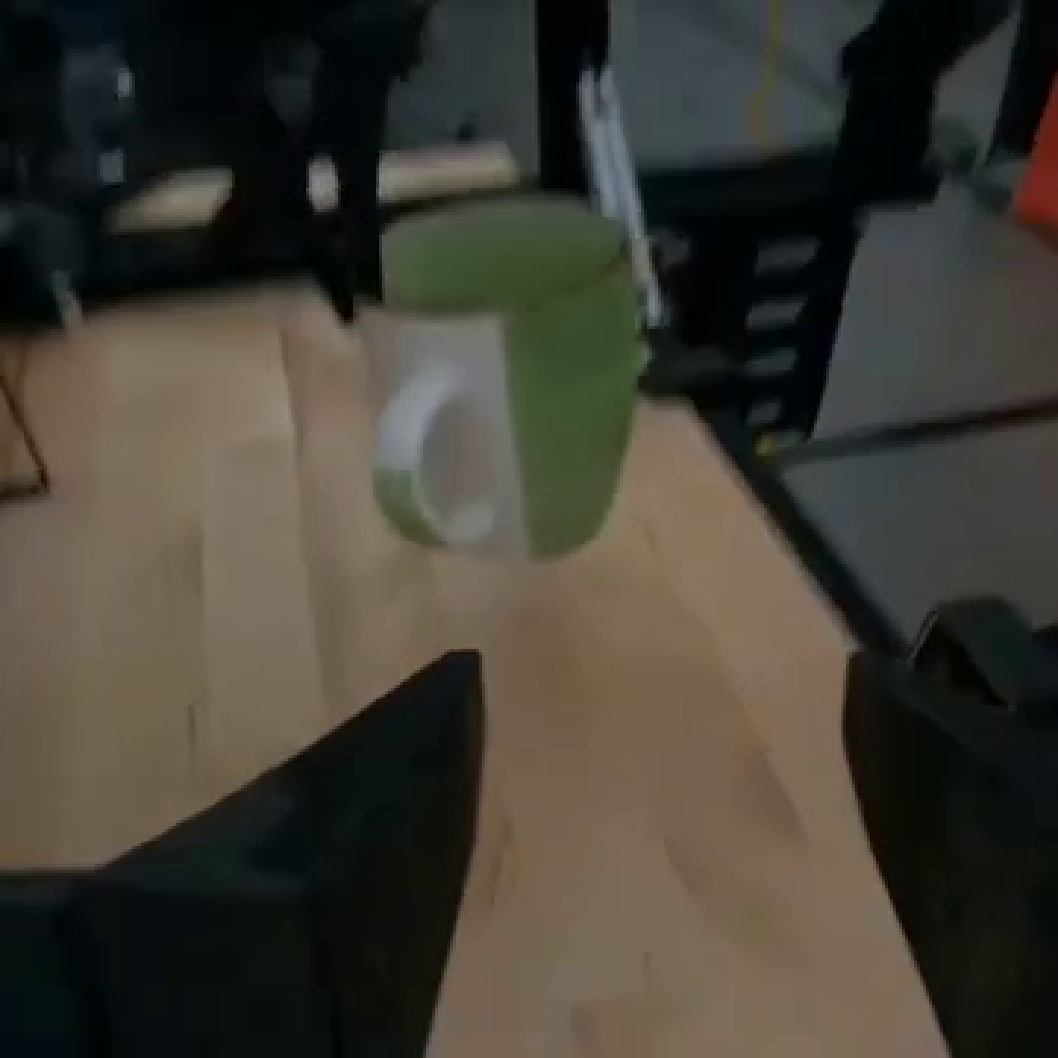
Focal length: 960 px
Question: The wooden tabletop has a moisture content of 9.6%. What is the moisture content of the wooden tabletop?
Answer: The wooden tabletop's moisture content is 9.6%.

Question: Judging by the image, how wide do you think the green mug near (501,371) is? Answer in centimetres. Just the number.
Answer: 9

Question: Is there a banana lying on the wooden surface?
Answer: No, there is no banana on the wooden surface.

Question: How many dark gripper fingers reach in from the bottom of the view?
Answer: There are two dark gripper fingers.

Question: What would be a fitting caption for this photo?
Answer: Gripper approaching a mug on a wooden tabletop

